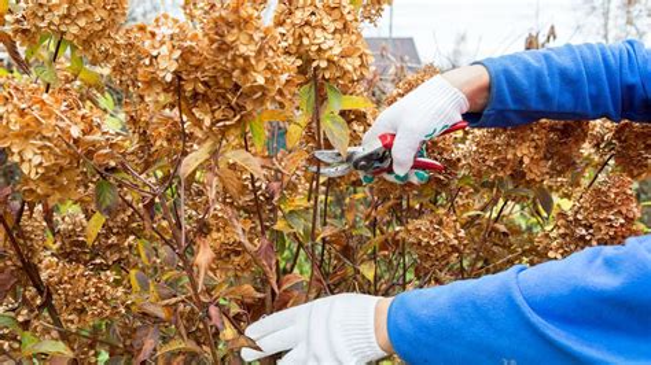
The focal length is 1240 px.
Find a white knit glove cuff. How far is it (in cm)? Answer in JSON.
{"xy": [437, 103], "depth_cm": 149.2}
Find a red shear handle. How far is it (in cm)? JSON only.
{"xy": [392, 137], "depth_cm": 148.9}
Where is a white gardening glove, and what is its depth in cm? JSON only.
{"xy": [418, 124], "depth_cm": 146.8}
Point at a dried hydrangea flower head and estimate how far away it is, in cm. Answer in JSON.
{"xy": [526, 151], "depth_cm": 152.0}
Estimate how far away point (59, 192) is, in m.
1.278
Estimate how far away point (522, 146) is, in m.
1.525
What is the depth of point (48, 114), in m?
1.203
